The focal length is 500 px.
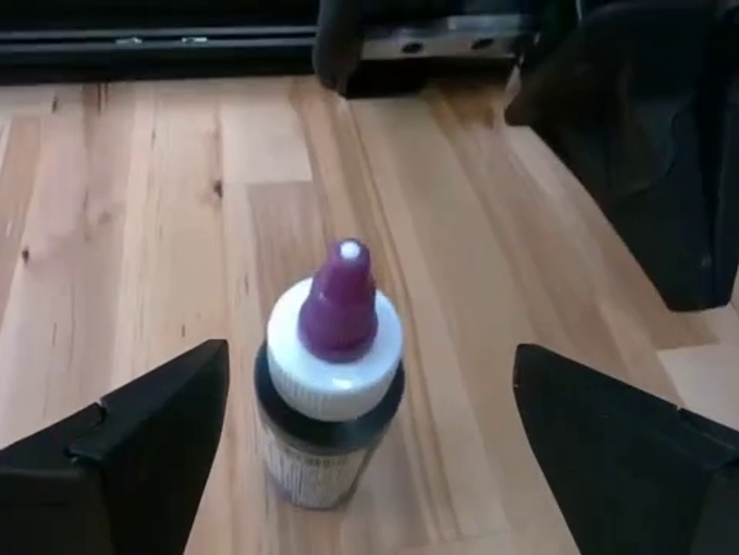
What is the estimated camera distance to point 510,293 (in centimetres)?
22.8

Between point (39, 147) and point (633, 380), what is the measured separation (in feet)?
0.98

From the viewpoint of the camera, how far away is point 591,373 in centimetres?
9.4

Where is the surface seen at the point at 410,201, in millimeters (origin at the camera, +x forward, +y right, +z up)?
(253, 20, 38)

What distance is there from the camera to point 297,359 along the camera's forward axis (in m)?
0.09

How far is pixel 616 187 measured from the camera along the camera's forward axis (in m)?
0.15

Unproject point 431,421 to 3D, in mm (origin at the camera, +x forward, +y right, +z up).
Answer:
(188, 23, -54)

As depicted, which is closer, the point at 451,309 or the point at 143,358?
the point at 143,358

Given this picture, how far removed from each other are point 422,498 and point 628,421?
11.2cm

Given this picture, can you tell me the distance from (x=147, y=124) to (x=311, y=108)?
0.298 feet

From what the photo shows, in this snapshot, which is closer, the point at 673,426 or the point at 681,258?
the point at 673,426

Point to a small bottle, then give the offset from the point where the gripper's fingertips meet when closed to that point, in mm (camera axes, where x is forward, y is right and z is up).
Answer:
[331, 392], offset (-17, -10, -1)

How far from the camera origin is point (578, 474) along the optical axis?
0.288ft

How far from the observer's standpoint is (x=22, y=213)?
0.713ft

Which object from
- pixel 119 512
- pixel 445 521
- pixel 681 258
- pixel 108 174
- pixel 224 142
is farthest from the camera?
pixel 224 142

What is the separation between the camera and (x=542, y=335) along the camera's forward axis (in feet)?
0.71

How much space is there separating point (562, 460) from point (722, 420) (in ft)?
0.51

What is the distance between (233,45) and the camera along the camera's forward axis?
279mm
